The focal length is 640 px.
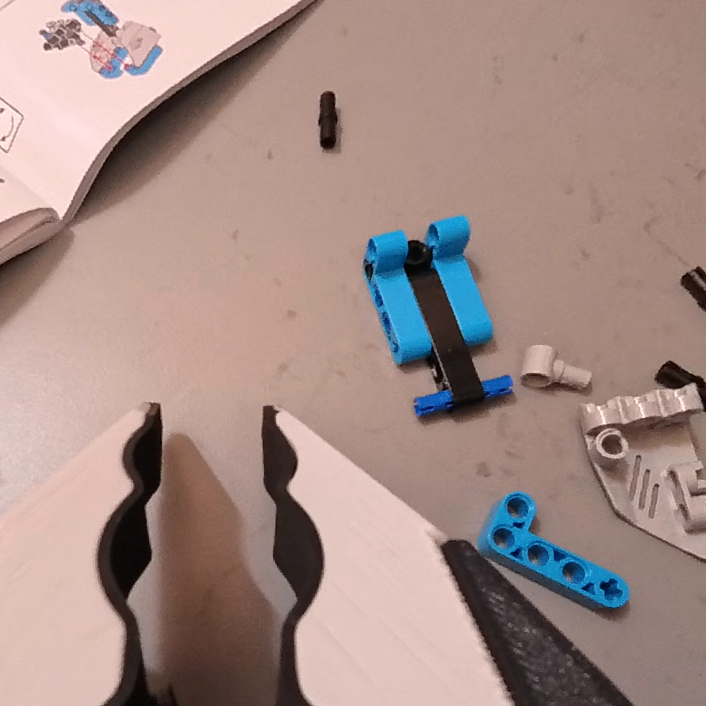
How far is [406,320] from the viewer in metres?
0.171

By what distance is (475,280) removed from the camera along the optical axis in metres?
0.188

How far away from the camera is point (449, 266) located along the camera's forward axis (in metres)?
0.179

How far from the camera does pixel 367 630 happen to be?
7.7 centimetres

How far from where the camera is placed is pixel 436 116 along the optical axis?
0.695ft

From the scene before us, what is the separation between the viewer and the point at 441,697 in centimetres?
6.9

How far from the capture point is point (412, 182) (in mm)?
200

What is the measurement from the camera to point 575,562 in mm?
149
